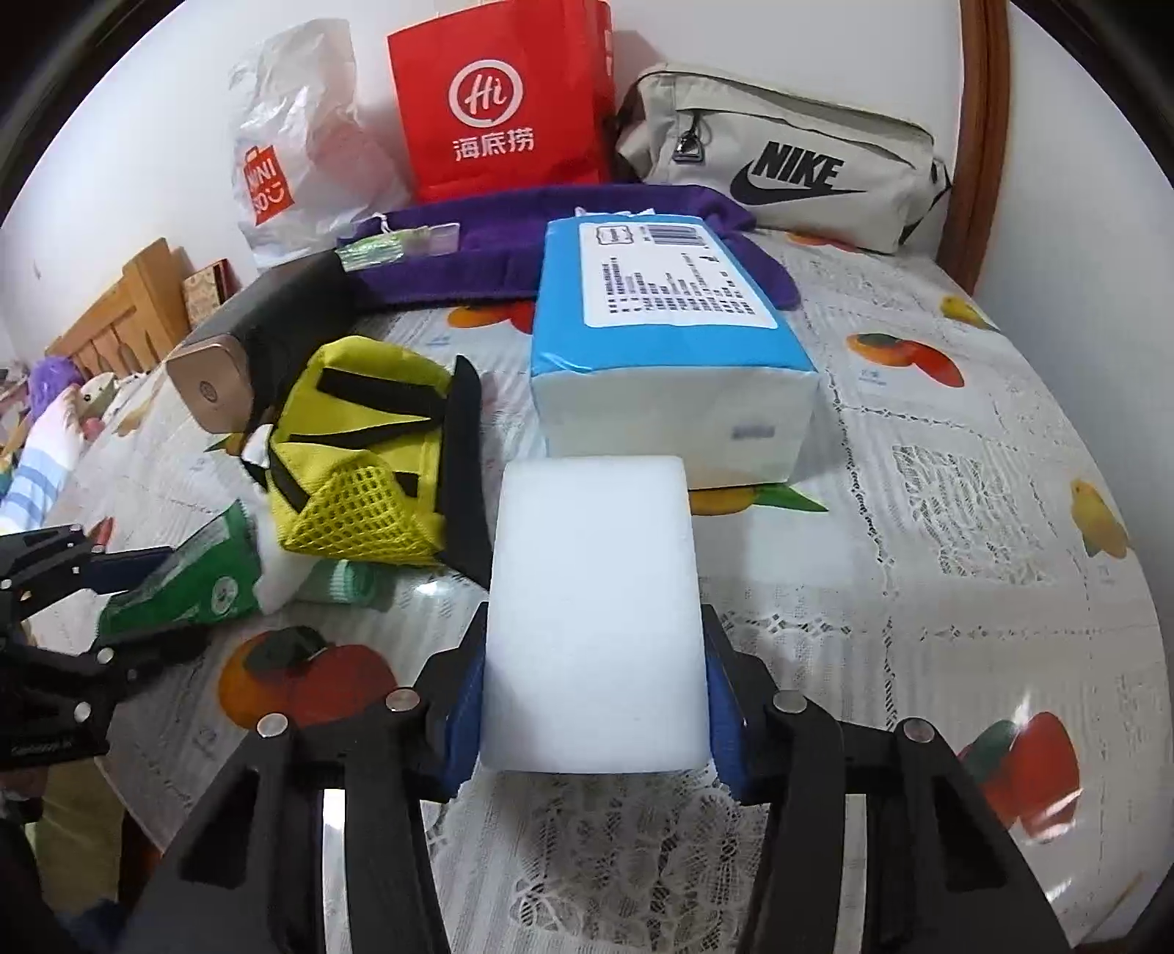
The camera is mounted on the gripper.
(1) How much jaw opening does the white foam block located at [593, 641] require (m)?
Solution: 0.048 m
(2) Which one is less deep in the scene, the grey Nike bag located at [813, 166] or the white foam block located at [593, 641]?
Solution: the white foam block
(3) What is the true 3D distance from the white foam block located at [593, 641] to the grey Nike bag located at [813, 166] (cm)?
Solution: 47.5 cm
